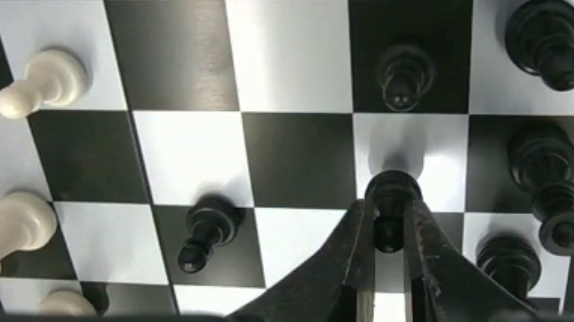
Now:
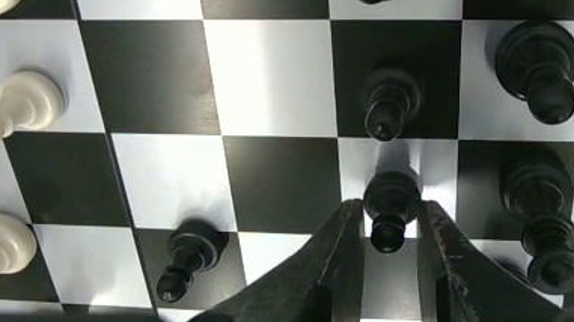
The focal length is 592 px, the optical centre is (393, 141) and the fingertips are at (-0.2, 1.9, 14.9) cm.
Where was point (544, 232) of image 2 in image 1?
[553, 198]
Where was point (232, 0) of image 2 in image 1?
out of view
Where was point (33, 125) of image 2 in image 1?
[58, 102]
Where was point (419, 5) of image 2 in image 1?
out of view
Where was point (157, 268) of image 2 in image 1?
[176, 242]
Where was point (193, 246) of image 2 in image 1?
[212, 220]
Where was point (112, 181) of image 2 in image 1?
[132, 158]
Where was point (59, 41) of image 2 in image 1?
[84, 20]
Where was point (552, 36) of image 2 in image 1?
[559, 12]
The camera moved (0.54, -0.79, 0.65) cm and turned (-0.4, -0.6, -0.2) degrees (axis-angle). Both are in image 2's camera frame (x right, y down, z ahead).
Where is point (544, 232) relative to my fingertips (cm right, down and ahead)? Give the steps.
In image 1: (553, 198)
Lens distortion: small
Corrected for the turn = (553, 198) rotated by (0.4, 0.6, 0.2) degrees = (559, 195)
Parallax in y = 195 - 232 = -37 px
Pixels from centre = 195 - 141 = 54 px
Depth = (focal length * move down - pixels from centre * move ahead) / parallax = (592 * (-0.79) - 54 * 0.65) / (-37) = (-467.68 - 35.1) / (-37) = -502.78 / (-37) = 13.6 cm
Right of the camera = (x - centre x) * depth / focal length = (544 - 393) * 13.6 / 592 = 3.5 cm
Down from the camera = (y - centre y) * depth / focal length = (232 - 141) * 13.6 / 592 = 2.1 cm
Offset = (right, down, depth) - fingertips = (3.5, 2.1, 13.6) - (-0.2, 1.9, 14.9) = (3.7, 0.2, -1.3) cm
If I closed now, would that point be between the fingertips? maybe
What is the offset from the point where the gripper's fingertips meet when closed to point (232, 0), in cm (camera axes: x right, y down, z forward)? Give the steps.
In image 1: out of view, so can't triangulate
Estimated depth ≈ 14.2 cm
Right of the camera = (x - centre x) * depth / focal length = (232 - 393) * 14.2 / 592 = -3.9 cm
Down from the camera = (y - centre y) * depth / focal length = (0 - 141) * 14.2 / 592 = -3.4 cm
Offset = (right, down, depth) - fingertips = (-3.9, -3.4, 14.2) - (-0.2, 1.9, 14.9) = (-3.7, -5.3, -0.7) cm
If I closed now, would that point be between the fingertips? no
